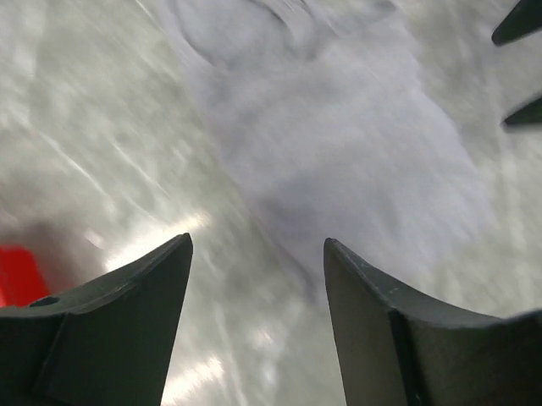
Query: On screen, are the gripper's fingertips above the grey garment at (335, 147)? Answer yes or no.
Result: No
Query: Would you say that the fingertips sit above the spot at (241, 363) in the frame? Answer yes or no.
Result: Yes
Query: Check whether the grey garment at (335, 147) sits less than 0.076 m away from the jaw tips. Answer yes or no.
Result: No
